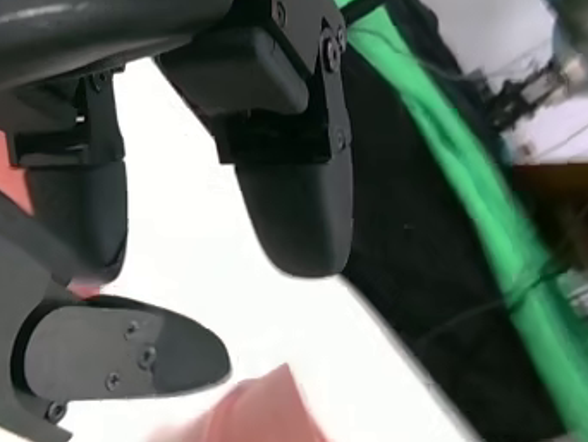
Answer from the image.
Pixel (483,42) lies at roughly 2.05 meters from the camera.
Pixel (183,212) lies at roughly 0.45 meters from the camera.
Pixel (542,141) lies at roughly 2.26 meters from the camera.
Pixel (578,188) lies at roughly 1.22 meters from the camera.
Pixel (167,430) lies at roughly 0.32 meters from the camera.
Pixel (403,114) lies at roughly 0.89 meters from the camera.
